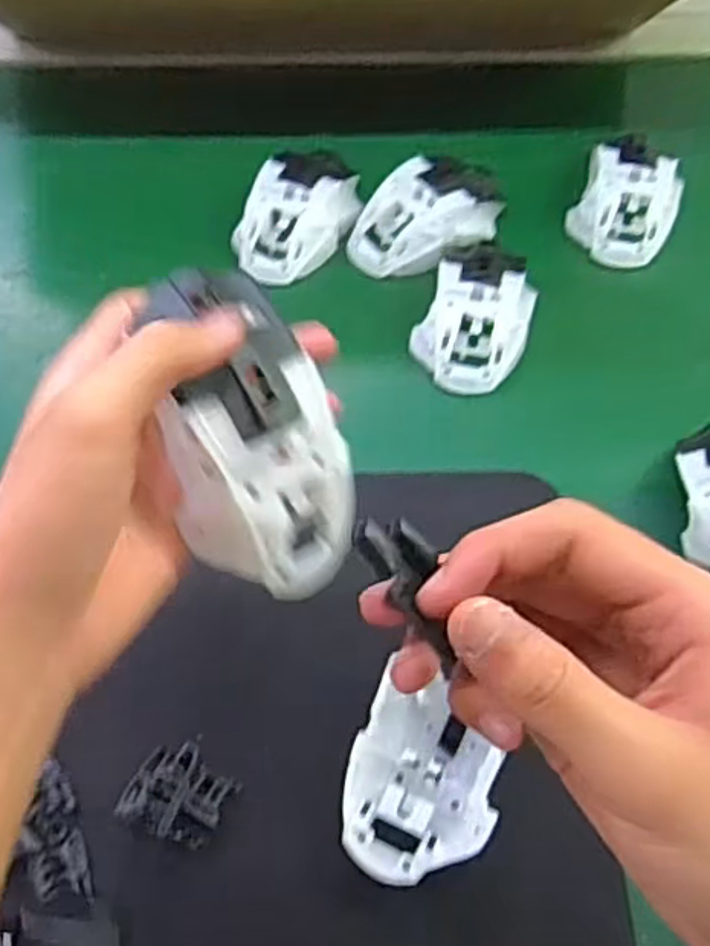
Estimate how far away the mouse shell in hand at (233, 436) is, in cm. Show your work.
Endpoints: (222, 272), (285, 602)
True size ≈ 11.9 cm
Size in the image = sqrt((285 - 222)^2 + (602 - 272)^2) = 336 px
Focal length ≈ 870 px
Distance from the camera = focal length * true size / size in the image = 870 * 11.9 / 336 = 30.8 cm
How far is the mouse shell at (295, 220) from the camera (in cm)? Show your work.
Endpoints: (286, 153), (286, 288)
True size ≈ 9.1 cm
Size in the image = 288 - 153 = 135 px
Distance from the camera = focal length * true size / size in the image = 870 * 9.1 / 135 = 58.6 cm
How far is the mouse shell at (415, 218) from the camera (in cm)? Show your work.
Endpoints: (344, 251), (494, 180)
True size ≈ 11.1 cm
Size in the image = sqrt((494 - 344)^2 + (251 - 180)^2) = 166 px
Distance from the camera = focal length * true size / size in the image = 870 * 11.1 / 166 = 58.2 cm
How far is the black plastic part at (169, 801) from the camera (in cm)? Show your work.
Endpoints: (199, 743), (129, 829)
True size ≈ 5.3 cm
Size in the image = sqrt((199 - 129)^2 + (829 - 743)^2) = 111 px
Distance from the camera = focal length * true size / size in the image = 870 * 5.3 / 111 = 41.5 cm
